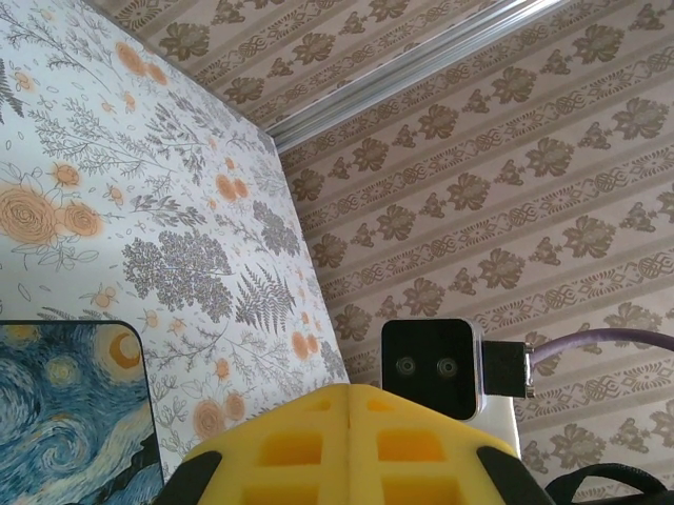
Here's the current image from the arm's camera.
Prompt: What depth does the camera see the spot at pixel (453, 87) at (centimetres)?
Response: Somewhere near 72.7 cm.

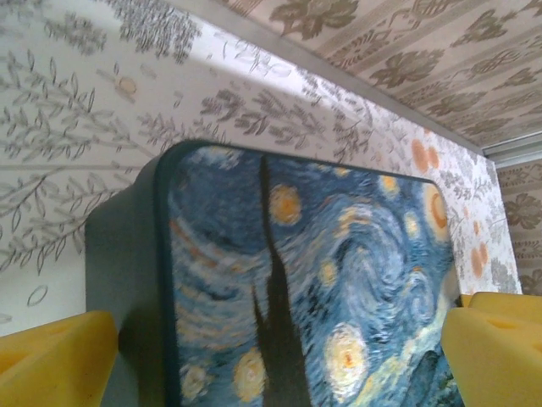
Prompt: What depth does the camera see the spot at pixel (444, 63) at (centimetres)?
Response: Somewhere near 33.4 cm.

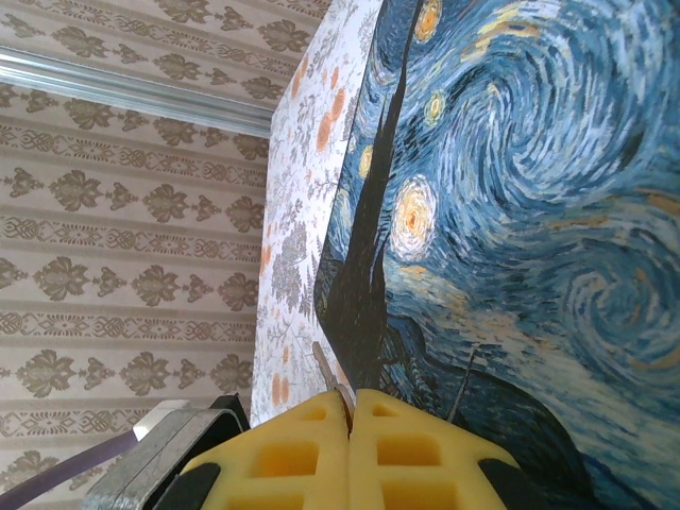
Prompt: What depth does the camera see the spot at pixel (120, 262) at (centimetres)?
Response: Somewhere near 67.4 cm.

